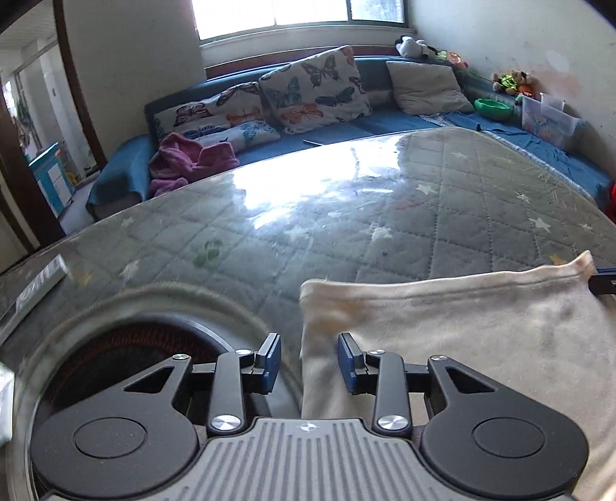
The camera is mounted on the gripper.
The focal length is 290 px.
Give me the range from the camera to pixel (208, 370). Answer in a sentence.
From the lens, pixel (208, 370) is about 94 mm away.

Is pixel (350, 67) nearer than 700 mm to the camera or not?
No

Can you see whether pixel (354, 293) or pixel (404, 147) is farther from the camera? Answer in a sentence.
Of pixel (354, 293) and pixel (404, 147), the one farther from the camera is pixel (404, 147).

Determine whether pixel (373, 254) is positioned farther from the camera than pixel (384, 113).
No

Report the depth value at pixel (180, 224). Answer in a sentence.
The photo places pixel (180, 224) at a depth of 302 mm.

